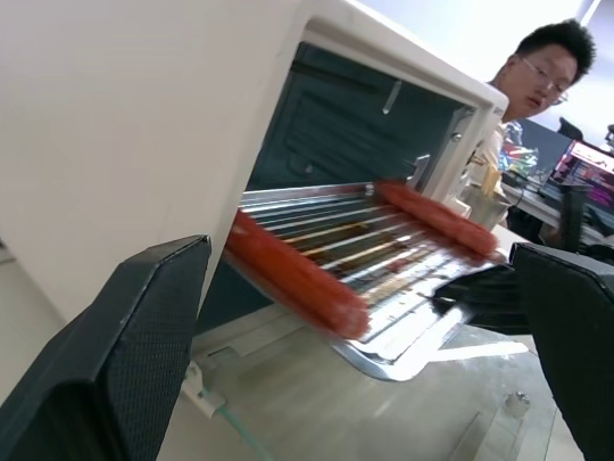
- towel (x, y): No towel in view.
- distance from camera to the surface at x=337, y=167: 46 cm.
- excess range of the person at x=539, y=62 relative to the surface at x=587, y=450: 86 cm.
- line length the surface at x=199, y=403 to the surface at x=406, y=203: 24 cm.
